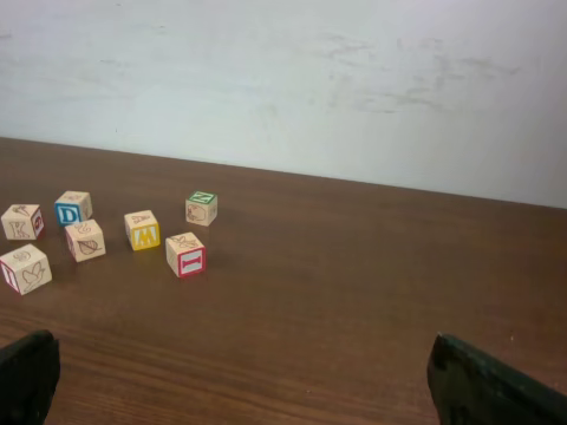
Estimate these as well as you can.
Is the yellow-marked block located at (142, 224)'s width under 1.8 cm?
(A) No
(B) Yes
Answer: A
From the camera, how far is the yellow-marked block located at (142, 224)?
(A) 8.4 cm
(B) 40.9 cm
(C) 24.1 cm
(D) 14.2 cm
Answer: B
